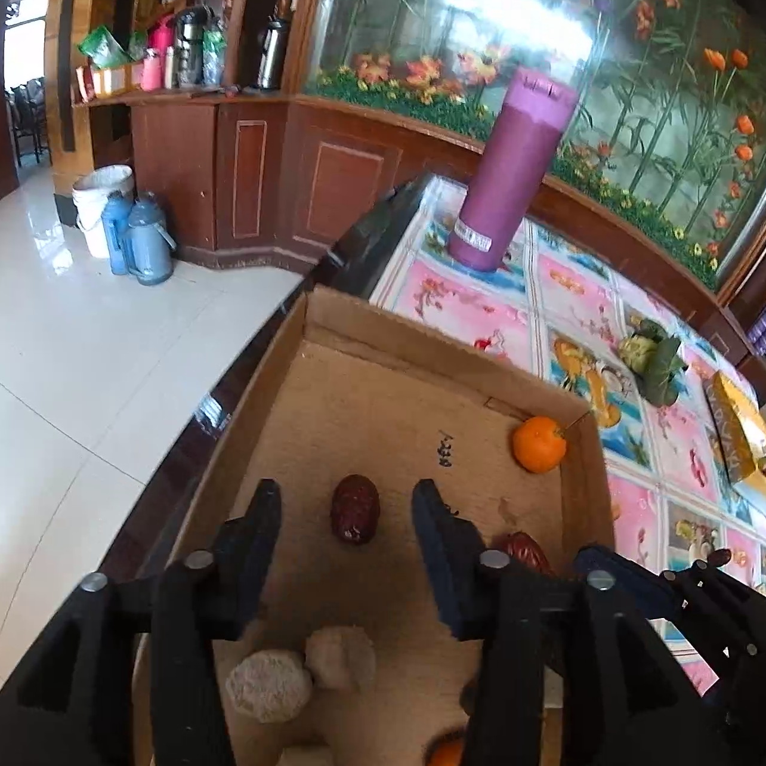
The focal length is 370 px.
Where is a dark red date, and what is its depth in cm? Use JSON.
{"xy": [355, 508], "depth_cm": 15.0}
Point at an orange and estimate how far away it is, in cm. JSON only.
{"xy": [539, 444], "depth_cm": 19.3}
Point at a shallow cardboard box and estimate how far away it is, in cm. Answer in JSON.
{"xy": [397, 343], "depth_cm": 21.3}
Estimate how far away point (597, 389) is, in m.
0.281
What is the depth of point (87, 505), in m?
0.785
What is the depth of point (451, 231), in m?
0.379
